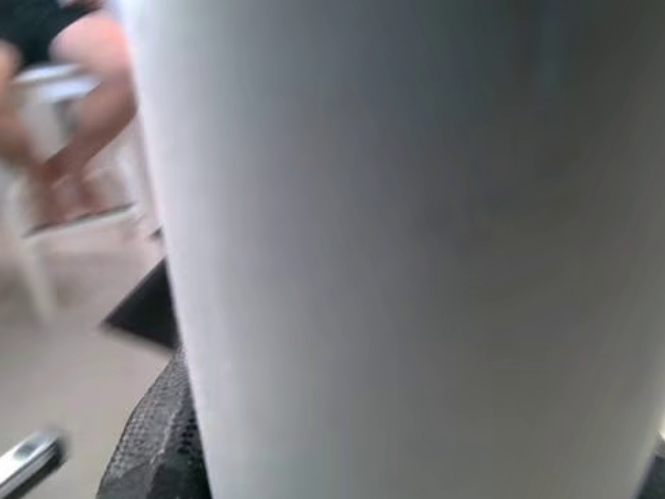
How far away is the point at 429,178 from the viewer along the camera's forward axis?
0.150 ft

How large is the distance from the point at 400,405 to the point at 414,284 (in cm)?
1.4

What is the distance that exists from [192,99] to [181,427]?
1.58 inches

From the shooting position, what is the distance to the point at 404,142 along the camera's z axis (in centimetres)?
4.5

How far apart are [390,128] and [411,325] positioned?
19 millimetres

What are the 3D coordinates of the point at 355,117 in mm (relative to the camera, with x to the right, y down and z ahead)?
(2, -11, 44)

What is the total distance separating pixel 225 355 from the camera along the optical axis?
0.199ft

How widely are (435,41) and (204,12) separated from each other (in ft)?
0.06

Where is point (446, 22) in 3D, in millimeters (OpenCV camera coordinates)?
(9, -17, 41)

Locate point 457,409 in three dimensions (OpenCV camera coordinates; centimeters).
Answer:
(1.2, 1.6, 5.6)

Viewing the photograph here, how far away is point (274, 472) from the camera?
0.208ft

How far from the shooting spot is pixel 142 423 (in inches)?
2.66

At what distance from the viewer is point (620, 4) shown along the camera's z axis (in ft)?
0.13

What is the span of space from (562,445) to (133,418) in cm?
5.0

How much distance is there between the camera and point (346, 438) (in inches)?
2.32

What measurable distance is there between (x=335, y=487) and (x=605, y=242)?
3.9 cm

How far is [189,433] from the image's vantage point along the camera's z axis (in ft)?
0.22

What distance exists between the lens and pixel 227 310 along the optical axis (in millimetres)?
57
